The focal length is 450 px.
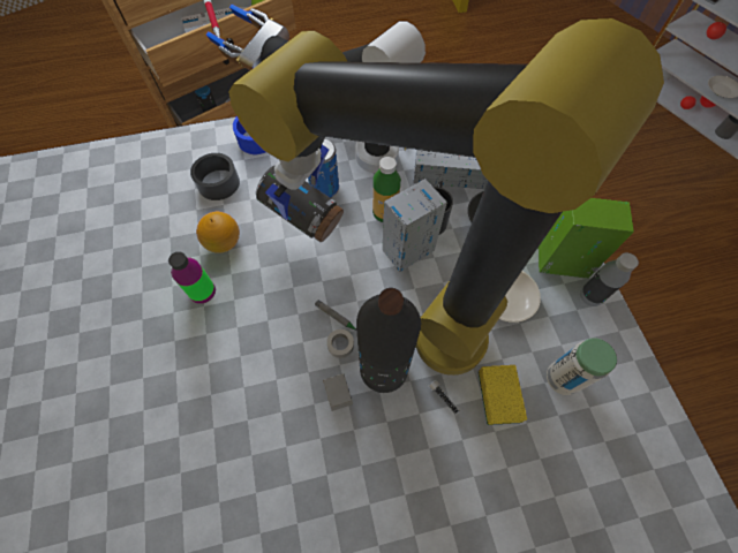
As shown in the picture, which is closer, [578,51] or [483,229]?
[578,51]

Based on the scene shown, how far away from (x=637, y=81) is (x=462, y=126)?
123 millimetres

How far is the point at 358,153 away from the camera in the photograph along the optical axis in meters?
1.003

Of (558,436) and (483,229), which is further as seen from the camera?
(558,436)

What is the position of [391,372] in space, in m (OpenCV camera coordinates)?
(0.034, 0.144, 0.675)

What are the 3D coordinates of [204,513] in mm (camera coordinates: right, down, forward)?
(-260, 374, 713)

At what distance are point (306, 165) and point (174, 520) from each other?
0.586m

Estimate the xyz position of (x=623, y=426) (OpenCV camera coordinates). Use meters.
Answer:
(0.434, 0.257, 0.771)

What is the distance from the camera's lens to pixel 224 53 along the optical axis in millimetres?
1065

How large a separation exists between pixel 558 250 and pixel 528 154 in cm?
54.6

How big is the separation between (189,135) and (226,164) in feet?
0.525

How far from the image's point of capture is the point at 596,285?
2.690ft

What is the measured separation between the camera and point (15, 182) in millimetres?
1010

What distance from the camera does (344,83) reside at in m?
0.434

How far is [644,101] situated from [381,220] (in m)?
0.655

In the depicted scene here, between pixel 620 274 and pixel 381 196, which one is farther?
pixel 381 196

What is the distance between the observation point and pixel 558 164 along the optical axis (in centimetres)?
31.9

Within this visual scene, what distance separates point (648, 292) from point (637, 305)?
9.0 centimetres

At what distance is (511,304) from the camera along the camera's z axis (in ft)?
2.851

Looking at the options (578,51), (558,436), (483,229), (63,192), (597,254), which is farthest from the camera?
(63,192)

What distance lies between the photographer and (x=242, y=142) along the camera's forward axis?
101.6 centimetres

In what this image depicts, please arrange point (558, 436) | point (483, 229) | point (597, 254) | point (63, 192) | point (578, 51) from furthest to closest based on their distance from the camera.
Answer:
point (63, 192) → point (597, 254) → point (558, 436) → point (483, 229) → point (578, 51)

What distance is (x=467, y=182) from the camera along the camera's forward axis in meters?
0.984
